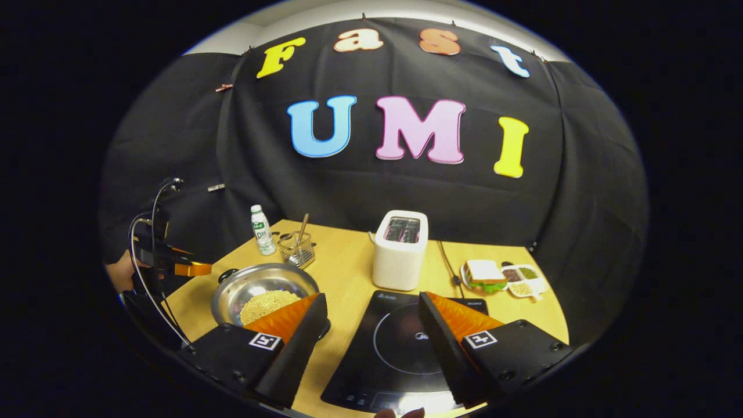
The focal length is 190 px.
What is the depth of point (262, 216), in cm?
56.8
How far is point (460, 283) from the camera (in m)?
0.456
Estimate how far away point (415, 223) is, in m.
0.545
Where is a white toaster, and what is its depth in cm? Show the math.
Position in the image: (401, 238)
Edges: (375, 246), (424, 253)
Apparent size = √((424 - 375)² + (253 - 246)²) = 49 px
Actual size ≈ 11.7 cm
Distance from the camera = focal length × actual size / apparent size = 190 × 11.7 / 49 = 45.4 cm
